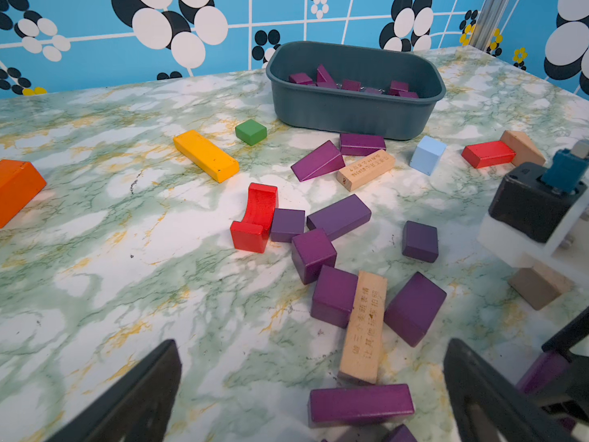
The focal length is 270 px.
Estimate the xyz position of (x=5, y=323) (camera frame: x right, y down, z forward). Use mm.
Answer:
(-212, 70, 216)

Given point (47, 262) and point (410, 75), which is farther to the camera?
point (410, 75)

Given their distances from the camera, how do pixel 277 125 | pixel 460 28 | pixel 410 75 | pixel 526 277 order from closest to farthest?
pixel 526 277
pixel 277 125
pixel 410 75
pixel 460 28

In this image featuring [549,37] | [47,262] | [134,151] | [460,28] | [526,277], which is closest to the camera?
[526,277]

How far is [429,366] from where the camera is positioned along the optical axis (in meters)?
0.202

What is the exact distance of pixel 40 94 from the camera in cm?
42.1

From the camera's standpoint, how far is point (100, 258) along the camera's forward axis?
9.90 inches

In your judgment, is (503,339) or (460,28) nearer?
(503,339)

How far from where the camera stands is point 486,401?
75mm

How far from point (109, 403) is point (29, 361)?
0.639 feet

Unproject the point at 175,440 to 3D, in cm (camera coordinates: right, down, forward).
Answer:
(-7.1, 12.3, 17.7)

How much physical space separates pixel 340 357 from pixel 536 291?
0.572 ft

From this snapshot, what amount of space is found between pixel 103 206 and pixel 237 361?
0.208 meters

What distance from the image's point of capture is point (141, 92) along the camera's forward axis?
17.35 inches

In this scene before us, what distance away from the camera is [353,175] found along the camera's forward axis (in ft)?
1.011

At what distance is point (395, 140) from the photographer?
14.89 inches

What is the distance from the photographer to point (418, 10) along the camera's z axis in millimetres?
575

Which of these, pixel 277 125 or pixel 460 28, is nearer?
pixel 277 125

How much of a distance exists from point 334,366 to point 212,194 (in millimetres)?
201

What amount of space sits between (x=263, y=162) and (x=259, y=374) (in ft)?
0.724

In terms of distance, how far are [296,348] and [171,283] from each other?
11.6cm

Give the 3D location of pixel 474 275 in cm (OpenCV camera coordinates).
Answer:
(16.7, 4.6, 24.8)

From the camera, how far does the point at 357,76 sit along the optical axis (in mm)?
447
